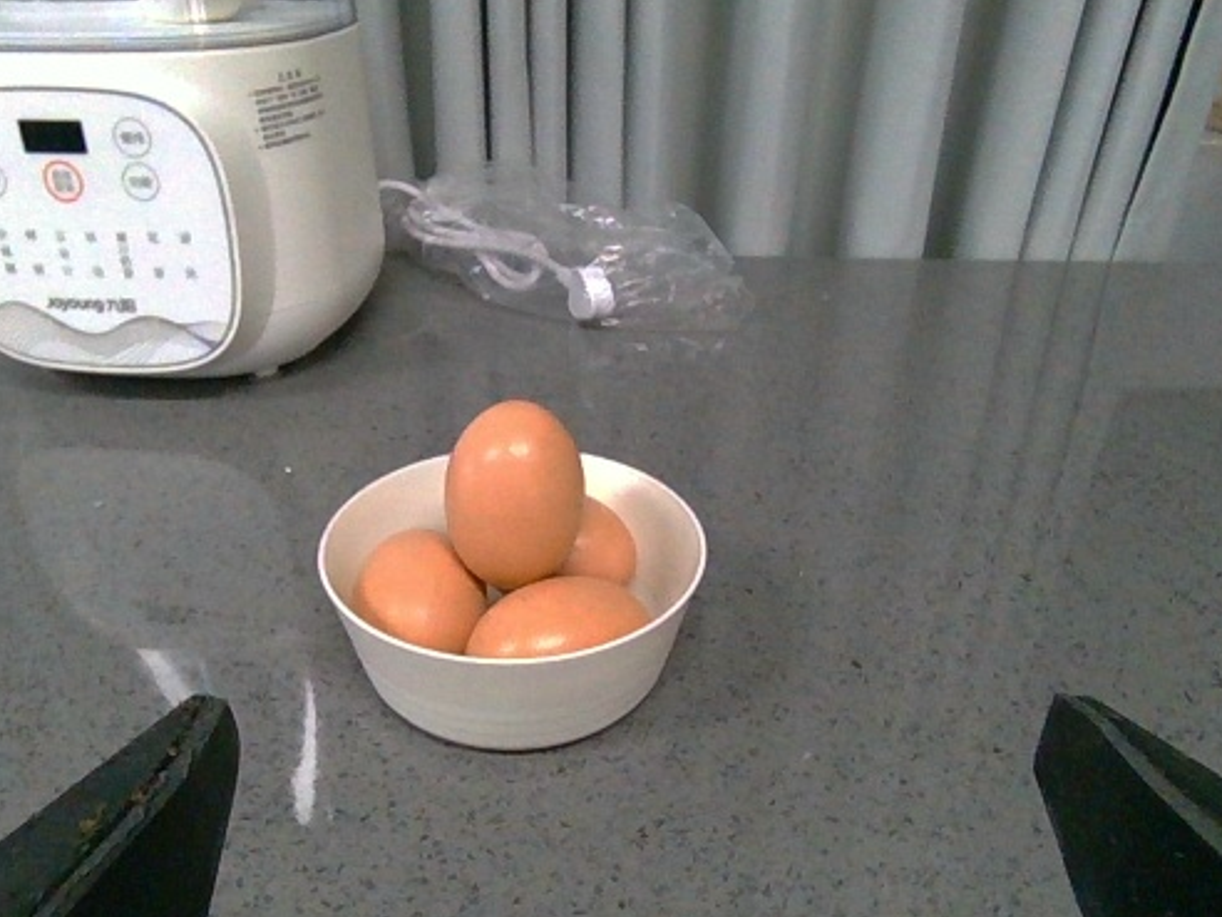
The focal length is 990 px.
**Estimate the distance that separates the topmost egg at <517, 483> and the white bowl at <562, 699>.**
About 2.5 in

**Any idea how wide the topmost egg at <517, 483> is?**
About 1.6 in

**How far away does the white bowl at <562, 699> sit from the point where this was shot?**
About 10.8 in

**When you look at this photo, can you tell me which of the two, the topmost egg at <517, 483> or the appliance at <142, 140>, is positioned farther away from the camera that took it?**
The appliance

